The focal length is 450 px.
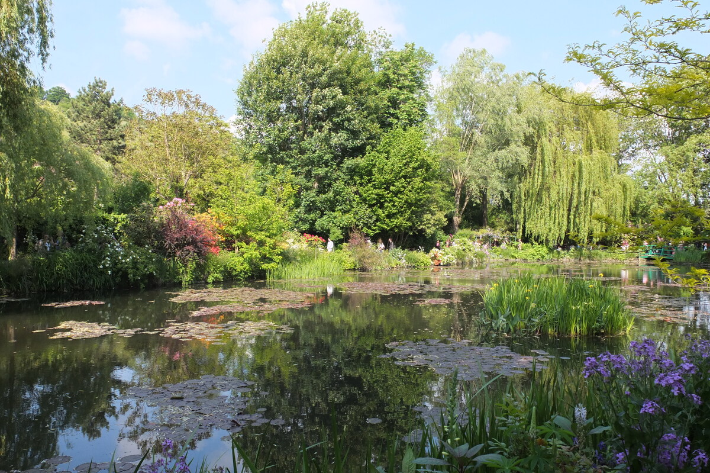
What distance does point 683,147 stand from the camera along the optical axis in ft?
78.1

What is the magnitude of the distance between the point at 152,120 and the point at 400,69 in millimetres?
11755

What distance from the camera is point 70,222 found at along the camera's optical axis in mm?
10477

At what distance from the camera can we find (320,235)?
20.2 meters

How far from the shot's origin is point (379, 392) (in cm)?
422

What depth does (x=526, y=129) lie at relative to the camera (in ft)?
71.9

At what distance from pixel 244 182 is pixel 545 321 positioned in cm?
1049

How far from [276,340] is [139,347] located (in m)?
1.73

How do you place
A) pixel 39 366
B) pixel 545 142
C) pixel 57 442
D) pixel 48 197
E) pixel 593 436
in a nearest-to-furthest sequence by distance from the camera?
pixel 593 436 → pixel 57 442 → pixel 39 366 → pixel 48 197 → pixel 545 142

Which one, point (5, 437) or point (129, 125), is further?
point (129, 125)

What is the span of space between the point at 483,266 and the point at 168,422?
1769cm

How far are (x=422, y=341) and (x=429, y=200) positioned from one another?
16.2 m

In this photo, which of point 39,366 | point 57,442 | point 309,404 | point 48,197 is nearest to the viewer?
point 57,442

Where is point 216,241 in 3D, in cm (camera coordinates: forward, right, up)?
(1352, -412, -14)

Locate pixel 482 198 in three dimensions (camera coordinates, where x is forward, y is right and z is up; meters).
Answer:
(25.77, 7.24, 2.15)

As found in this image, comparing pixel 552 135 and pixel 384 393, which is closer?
pixel 384 393

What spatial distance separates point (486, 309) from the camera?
23.7ft

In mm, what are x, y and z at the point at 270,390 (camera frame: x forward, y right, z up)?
(4270, -794, -1448)

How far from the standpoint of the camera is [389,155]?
2053 cm

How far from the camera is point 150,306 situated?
8.90 meters

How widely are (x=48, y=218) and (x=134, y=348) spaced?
6280 millimetres

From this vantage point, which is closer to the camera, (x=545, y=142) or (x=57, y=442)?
(x=57, y=442)

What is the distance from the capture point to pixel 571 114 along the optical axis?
888 inches
